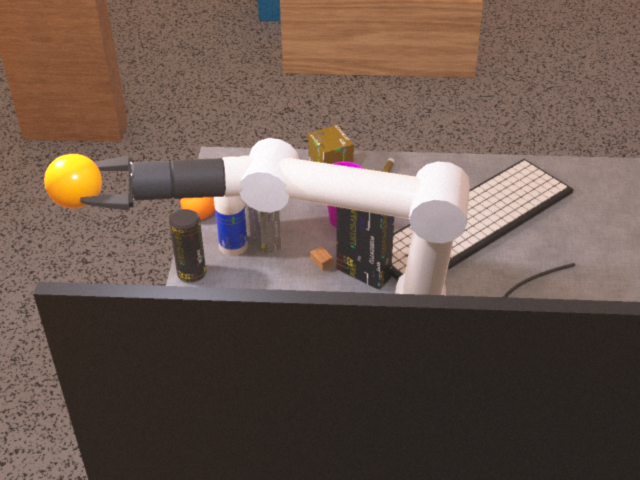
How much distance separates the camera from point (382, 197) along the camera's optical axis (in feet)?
4.484

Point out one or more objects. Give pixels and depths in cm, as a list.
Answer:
- box [364,245]: 166.7 cm
- bottle [231,225]: 173.5 cm

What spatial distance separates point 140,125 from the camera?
348.1 centimetres

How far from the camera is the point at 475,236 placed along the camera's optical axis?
1.792 meters

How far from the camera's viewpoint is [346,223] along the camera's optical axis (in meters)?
1.663

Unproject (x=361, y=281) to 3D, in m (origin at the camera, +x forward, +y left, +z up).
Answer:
(1.728, -0.074, -0.074)

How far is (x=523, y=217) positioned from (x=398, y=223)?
0.237m

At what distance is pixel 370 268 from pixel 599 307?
0.678m

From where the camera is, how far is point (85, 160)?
142.6 cm

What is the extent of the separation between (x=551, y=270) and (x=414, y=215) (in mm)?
509

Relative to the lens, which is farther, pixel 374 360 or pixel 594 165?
pixel 594 165

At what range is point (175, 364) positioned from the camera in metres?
1.141

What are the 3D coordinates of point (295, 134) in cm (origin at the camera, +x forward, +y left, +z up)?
(342.8, 8.7, 37.5)

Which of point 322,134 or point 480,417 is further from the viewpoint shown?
point 322,134

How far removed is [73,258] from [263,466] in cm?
183.7

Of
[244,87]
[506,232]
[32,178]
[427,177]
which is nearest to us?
[427,177]

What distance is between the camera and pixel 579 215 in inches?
73.16

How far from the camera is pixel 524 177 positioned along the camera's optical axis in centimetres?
192.6
